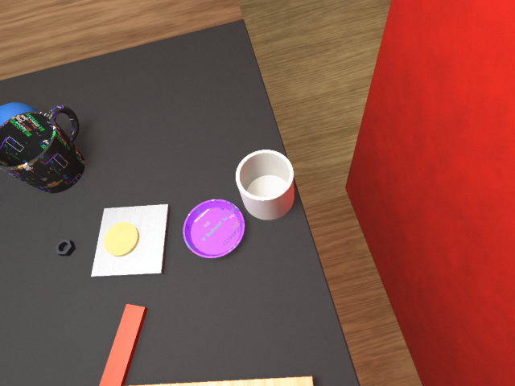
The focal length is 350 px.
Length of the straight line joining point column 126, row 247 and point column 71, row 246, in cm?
7.8

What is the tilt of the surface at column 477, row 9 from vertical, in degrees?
0

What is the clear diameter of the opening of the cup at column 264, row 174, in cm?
5.9

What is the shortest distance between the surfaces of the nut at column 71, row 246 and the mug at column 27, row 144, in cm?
7.9

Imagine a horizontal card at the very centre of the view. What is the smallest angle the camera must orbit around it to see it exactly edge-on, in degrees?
63

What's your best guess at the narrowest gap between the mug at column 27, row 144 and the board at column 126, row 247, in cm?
7.2

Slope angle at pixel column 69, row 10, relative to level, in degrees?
90

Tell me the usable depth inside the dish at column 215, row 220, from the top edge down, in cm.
1.0

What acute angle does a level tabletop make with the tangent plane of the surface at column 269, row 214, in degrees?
90

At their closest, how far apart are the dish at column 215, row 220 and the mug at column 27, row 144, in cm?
18.1

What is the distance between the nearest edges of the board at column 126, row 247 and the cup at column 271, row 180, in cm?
9.8

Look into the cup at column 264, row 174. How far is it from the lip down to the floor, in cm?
5.5

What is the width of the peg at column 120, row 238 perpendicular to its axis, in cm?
4.4

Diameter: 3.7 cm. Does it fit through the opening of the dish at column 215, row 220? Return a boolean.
true

